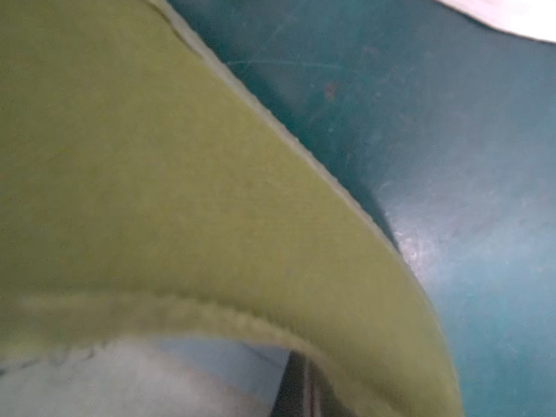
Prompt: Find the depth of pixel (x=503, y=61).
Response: approx. 8.2 centimetres

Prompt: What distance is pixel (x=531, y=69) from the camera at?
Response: approx. 8.1 centimetres

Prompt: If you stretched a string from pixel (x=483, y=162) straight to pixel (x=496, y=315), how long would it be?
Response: approx. 6.7 centimetres

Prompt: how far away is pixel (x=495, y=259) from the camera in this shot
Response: approx. 10.3 centimetres

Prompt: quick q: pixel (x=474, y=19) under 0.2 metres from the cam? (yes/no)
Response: yes

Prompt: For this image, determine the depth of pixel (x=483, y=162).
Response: approx. 9.2 centimetres

